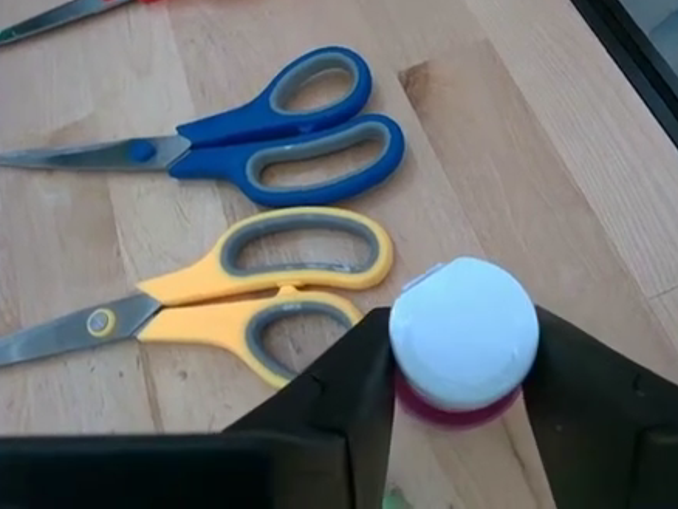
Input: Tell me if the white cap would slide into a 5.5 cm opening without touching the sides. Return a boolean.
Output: True
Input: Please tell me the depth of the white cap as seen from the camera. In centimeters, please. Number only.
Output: 8.7
